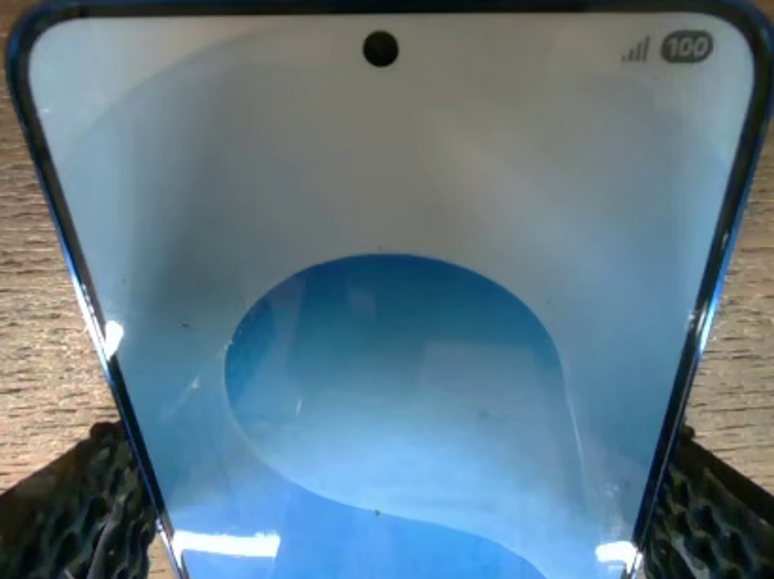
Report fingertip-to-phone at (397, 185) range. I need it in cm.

Around 5.1 centimeters.

